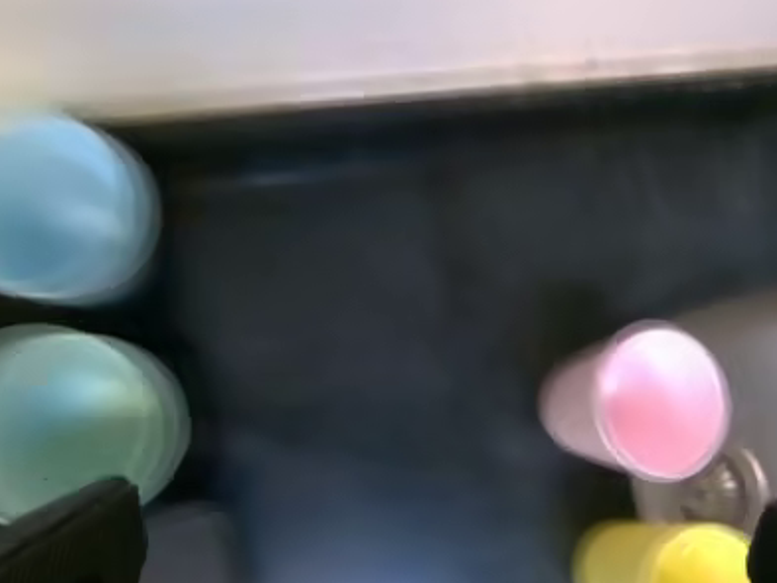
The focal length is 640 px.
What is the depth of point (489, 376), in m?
0.394
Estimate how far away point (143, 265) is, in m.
0.346
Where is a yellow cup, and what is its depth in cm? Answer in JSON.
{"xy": [657, 574], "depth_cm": 32.7}
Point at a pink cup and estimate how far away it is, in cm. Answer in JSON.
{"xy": [635, 396], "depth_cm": 34.3}
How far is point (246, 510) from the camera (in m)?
0.339
